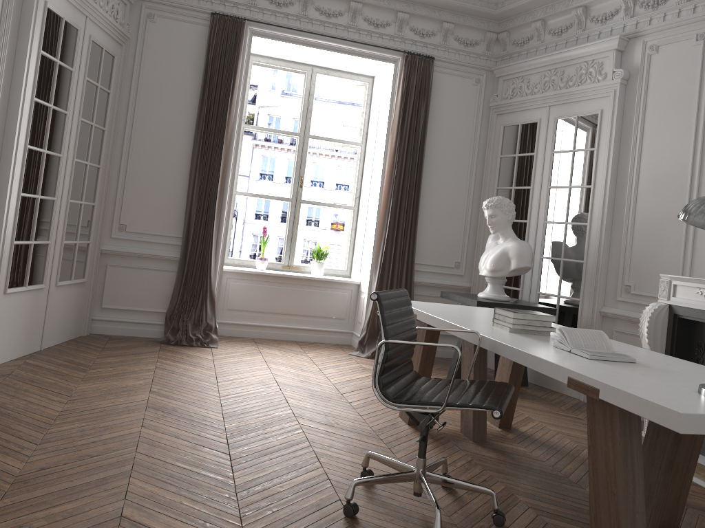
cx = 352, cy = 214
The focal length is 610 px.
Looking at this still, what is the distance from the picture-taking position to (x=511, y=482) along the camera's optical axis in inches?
122

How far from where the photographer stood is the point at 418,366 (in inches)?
150

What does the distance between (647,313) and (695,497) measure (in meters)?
1.38

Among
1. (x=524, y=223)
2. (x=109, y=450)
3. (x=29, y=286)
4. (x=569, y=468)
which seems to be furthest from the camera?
(x=524, y=223)

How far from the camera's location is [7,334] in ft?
13.8

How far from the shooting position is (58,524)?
216cm

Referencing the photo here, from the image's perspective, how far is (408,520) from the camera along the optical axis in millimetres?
2524

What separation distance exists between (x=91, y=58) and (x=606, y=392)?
15.0ft

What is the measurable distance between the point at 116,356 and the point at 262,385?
1.26 m

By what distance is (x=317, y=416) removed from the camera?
3808 millimetres

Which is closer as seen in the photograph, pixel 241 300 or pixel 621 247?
pixel 621 247

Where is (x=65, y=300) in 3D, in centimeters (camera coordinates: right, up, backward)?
(-236, -71, -500)

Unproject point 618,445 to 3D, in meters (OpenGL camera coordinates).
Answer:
(0.90, -0.78, -2.06)

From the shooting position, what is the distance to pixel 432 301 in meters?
6.43

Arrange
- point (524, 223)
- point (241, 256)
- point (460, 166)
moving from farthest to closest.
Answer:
point (241, 256) → point (460, 166) → point (524, 223)

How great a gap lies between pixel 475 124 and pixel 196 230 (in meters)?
3.13

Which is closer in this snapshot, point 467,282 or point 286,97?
point 467,282

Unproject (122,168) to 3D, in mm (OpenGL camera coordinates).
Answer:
(-2132, 427, -5651)

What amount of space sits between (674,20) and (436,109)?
7.74 feet

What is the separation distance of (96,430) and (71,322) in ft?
7.59

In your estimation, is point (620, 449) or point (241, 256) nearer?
point (620, 449)

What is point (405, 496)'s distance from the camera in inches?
109

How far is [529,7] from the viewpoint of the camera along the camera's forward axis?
6.10 meters
